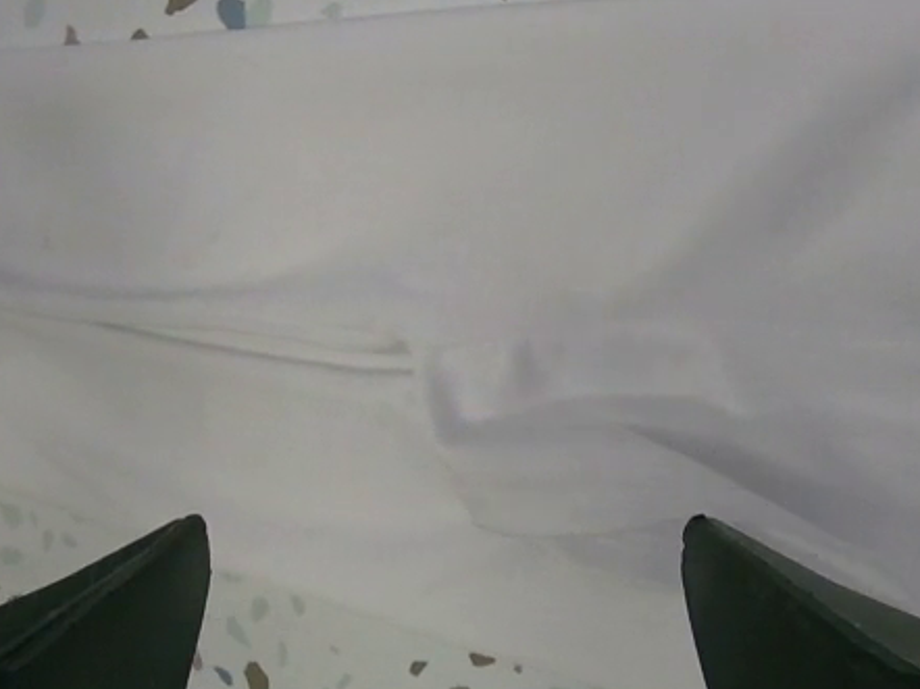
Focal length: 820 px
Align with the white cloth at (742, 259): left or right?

right

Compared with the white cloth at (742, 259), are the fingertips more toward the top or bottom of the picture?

bottom

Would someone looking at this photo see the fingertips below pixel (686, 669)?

no

